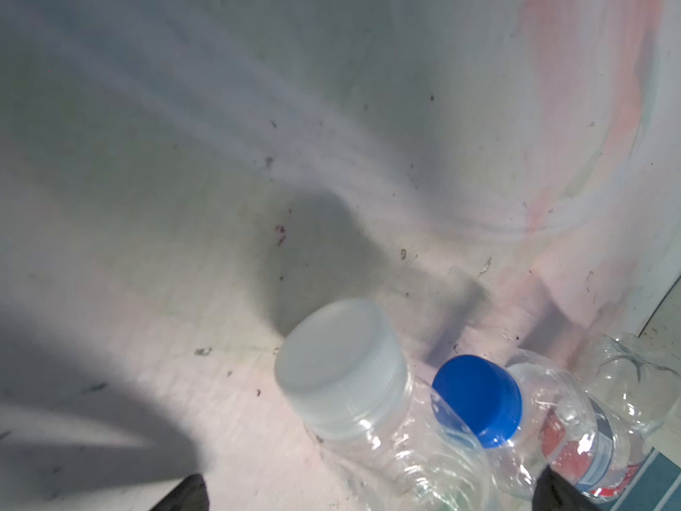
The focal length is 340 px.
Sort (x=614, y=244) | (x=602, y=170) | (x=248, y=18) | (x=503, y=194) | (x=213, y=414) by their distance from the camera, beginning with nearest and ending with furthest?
(x=248, y=18) < (x=213, y=414) < (x=503, y=194) < (x=602, y=170) < (x=614, y=244)

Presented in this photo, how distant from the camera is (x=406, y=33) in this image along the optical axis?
85 millimetres

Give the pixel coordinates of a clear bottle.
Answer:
(343,371)

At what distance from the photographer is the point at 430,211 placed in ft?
0.36

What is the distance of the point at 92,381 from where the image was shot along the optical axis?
0.08 m

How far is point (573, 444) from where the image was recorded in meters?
0.13

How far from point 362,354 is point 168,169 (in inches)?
2.09

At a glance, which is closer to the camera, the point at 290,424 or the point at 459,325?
the point at 290,424

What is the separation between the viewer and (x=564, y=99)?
4.83 inches

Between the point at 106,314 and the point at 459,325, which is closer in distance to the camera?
the point at 106,314

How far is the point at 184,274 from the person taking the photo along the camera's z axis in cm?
7.9

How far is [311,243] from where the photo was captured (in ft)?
0.30

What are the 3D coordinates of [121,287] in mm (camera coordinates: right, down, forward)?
(-45, 7, 73)

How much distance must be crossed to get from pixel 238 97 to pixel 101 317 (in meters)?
0.05

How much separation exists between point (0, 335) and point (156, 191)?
37mm

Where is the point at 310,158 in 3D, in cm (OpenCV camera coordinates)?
(-0.7, -2.1, 8.4)

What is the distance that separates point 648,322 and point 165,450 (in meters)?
0.42

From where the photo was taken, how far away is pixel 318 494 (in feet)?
0.44
